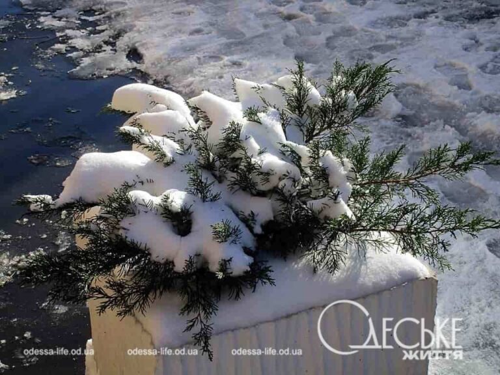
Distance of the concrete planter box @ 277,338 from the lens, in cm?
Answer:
The depth is 140.3 centimeters.
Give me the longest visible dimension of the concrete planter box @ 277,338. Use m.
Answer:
around 0.550 meters
